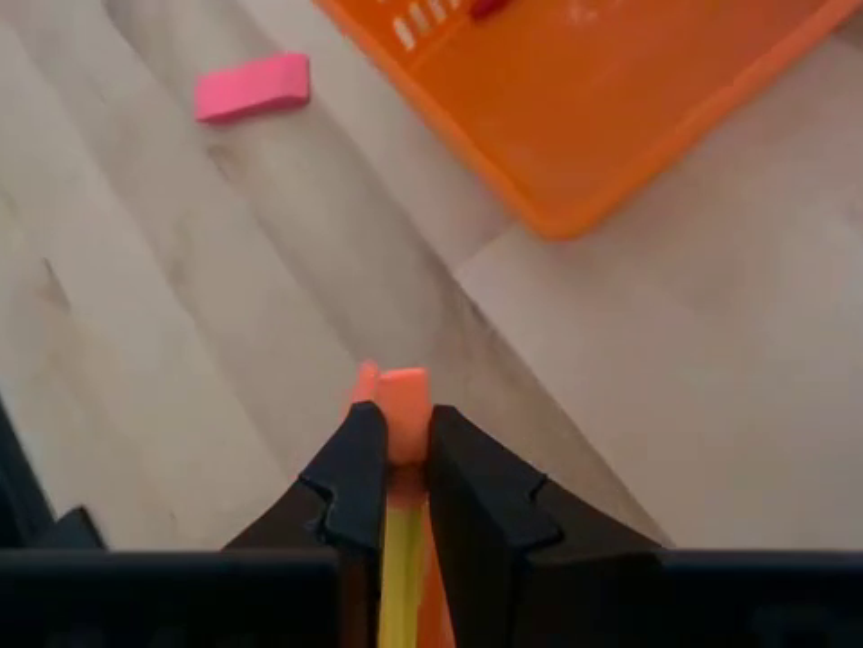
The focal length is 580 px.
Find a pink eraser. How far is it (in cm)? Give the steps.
Position in the image: (254, 89)
Opposite edges: (247, 63), (257, 113)
Size in the image = √((257 - 247)² + (113 - 63)²) = 51 px
Actual size ≈ 2.2 cm
Depth = focal length × actual size / size in the image = 580 × 2.2 / 51 = 25.0 cm
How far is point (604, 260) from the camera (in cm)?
18.4
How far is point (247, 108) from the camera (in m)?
0.24
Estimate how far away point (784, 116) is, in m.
0.17
